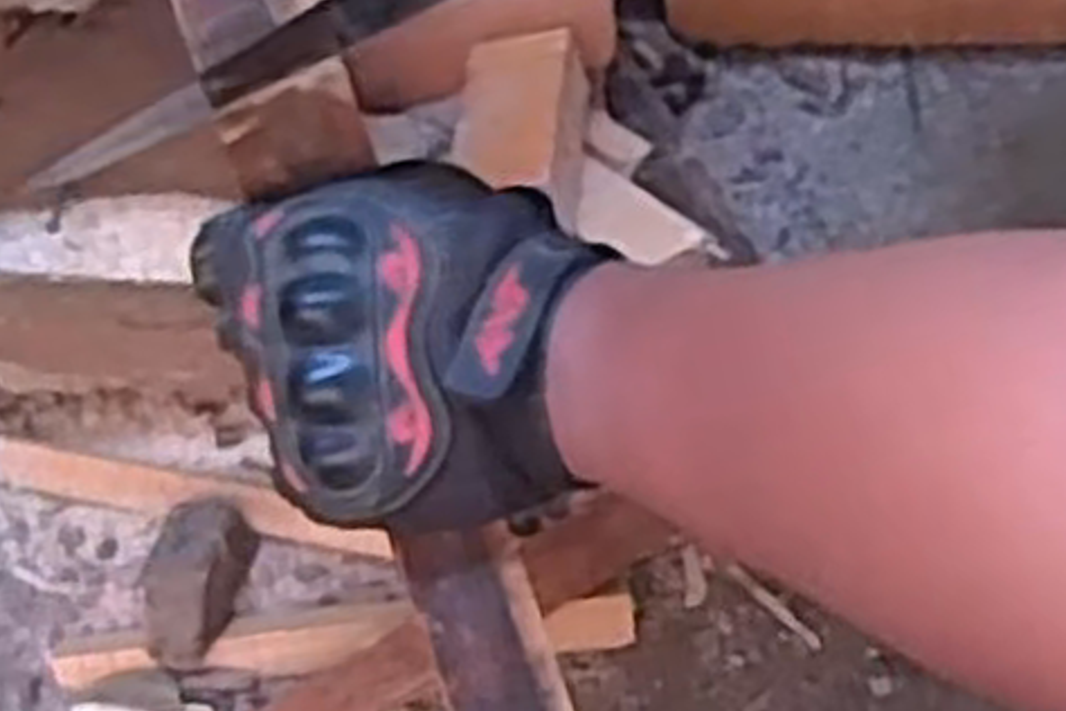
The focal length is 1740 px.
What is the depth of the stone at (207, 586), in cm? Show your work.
Edges: (226, 499), (161, 668)
Physical span ≈ 7.0 cm
Span in the image = √((226 − 161)² + (668 − 499)²) = 181 px
Depth = focal length × physical span ÷ span in the image = 1740 × 7.0 ÷ 181 = 67.3 cm
